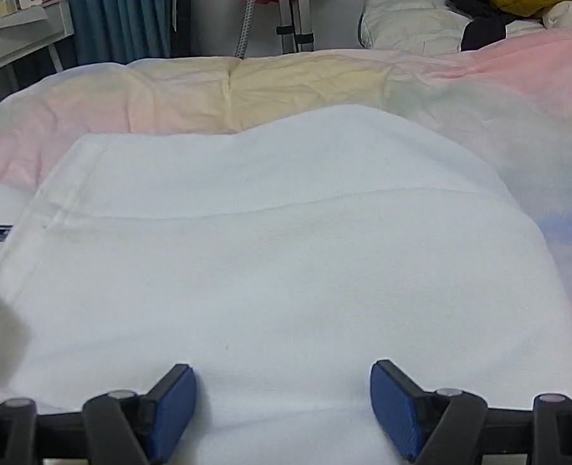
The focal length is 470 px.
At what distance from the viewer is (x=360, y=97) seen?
1.510ft

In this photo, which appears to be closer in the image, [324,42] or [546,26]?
[546,26]

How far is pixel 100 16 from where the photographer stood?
1.600 meters

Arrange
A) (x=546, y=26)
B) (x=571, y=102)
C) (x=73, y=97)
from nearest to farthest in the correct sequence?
(x=571, y=102) < (x=73, y=97) < (x=546, y=26)

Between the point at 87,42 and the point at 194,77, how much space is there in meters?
1.441

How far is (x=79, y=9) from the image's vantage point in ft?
5.204

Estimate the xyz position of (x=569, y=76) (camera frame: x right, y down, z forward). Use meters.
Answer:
(0.295, -0.169, 0.412)

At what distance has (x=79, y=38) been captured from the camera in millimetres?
1649

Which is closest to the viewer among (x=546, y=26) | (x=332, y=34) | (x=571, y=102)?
(x=571, y=102)

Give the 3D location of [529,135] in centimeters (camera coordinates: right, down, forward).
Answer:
(20.6, -8.5, 35.9)

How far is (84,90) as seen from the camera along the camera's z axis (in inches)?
20.97

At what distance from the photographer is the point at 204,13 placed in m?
1.555

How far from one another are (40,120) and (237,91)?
0.225 metres

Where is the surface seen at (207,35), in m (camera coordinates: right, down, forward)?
(-0.282, -0.718, 1.604)

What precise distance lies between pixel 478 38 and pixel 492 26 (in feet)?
0.193

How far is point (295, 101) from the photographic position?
45.7 centimetres

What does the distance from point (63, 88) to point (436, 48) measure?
0.757 meters

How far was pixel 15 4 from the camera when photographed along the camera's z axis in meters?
1.431

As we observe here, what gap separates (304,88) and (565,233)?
1.034 feet

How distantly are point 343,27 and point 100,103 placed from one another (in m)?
1.202

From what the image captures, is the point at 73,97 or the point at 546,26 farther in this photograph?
the point at 546,26

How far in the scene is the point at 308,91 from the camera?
0.478 m

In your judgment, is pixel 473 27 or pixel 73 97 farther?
pixel 473 27
